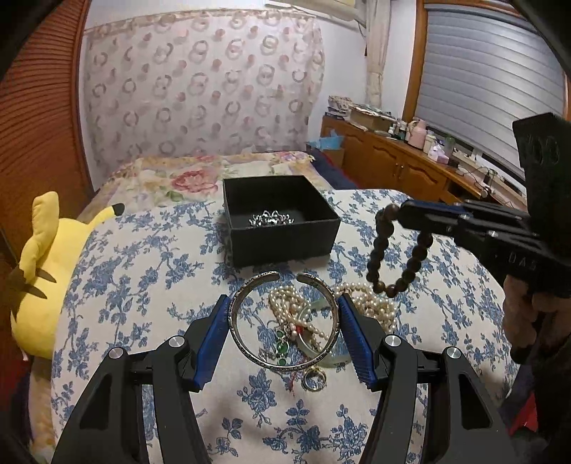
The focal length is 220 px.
Q1. What is the depth value of the surface at <150, 84> in m? Round it.
A1. 1.26

Q2. Which one is more distant from the lens: the blue-floral bedcover located at <150, 257> or the surface at <168, 328>?
A2. blue-floral bedcover located at <150, 257>

Q3. Distance of the surface at <288, 141> from the lens in m? Round it.
A3. 2.13

Q4. Depth reading at the surface at <122, 149> in m? Round it.
A4. 1.50

Q5. From where the camera is, is the surface at <249, 255> the more distant one compared to the surface at <402, 111>?
A5. Nope

Q6. how far away is the surface at <226, 382> from the camera in this shot
Report lengths in m. Round it.
A6. 0.15

Q7. distance the blue-floral bedcover located at <150, 257> and the surface at <168, 328>
Report lengths in m. Round it.
A7. 0.11

Q8. I want to know how far the surface at <249, 255> is from the surface at <288, 141>. Report lengths in m. Round it.
A8. 2.17

